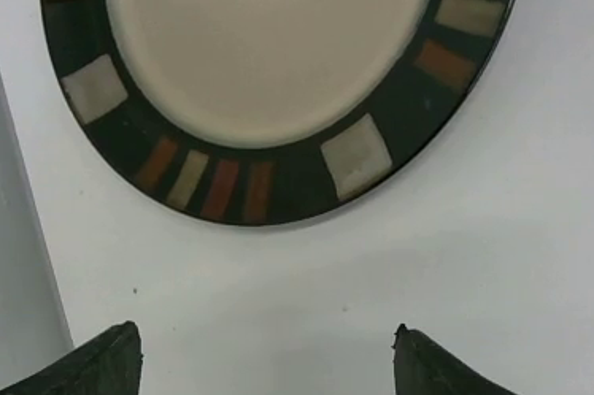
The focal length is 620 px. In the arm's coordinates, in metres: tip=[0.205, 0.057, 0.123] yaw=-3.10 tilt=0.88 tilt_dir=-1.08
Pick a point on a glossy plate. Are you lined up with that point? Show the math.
Glossy plate: at (266, 42)
Spot straight below the gripper: (416, 279)
Gap right in the image ~ -0.066 m
Gap up in the image ~ 0.103 m
Image right, in the arm's axes = (cos(yaw), sin(yaw)) = (cos(-3.10), sin(-3.10)) = (-0.999, -0.042)
Image up, in the arm's axes = (-sin(yaw), cos(yaw)) = (0.042, -0.999)
Move = gap right * image right + gap up * image up = -0.066 * (-0.999, -0.042) + 0.103 * (0.042, -0.999) = (0.070, -0.100) m
Goal = tip + move = (0.205, 0.057) + (0.070, -0.100) = (0.275, -0.043) m
Distance to move = sqrt(0.070**2 + (-0.100)**2) = 0.122 m
Lined up (within 0.02 m)? 0.122 >= 0.02, so no
